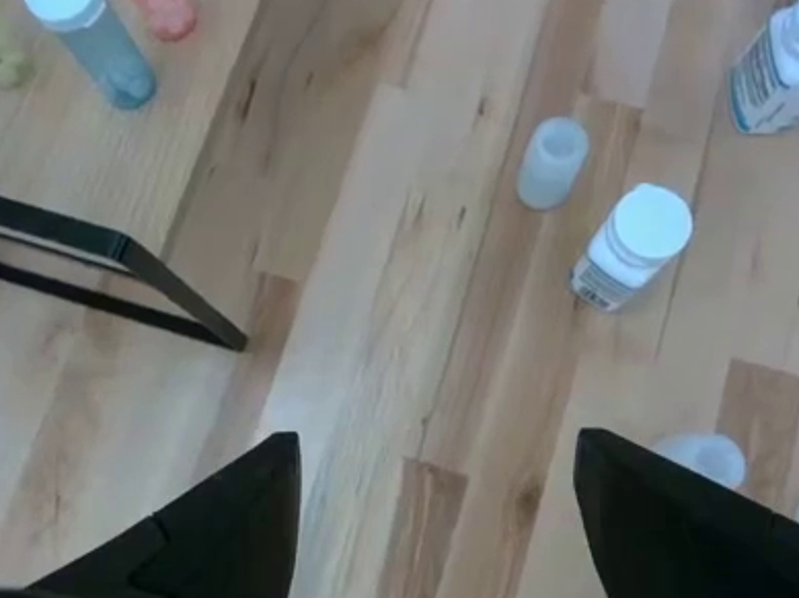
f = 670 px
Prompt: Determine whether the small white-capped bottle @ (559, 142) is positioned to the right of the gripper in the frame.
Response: yes

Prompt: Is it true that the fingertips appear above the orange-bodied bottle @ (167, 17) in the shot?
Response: no

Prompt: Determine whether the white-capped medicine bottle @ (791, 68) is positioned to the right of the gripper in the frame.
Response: yes

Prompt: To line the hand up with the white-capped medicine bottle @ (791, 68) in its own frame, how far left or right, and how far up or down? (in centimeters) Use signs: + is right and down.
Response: (22.4, -7.6)

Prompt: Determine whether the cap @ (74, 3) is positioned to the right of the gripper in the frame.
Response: no

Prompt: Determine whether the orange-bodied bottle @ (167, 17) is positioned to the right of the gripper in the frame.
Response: no

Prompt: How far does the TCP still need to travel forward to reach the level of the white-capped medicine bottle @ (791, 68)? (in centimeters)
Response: 30.8

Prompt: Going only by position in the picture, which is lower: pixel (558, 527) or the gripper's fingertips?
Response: pixel (558, 527)

